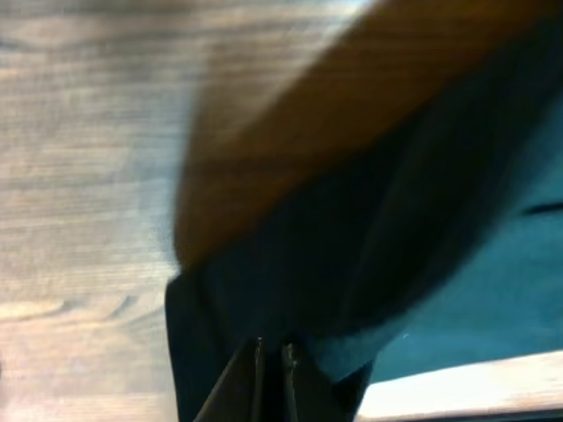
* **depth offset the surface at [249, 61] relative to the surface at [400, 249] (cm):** -5
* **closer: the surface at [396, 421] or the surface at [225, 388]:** surface at [225, 388]
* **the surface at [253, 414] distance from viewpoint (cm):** 6
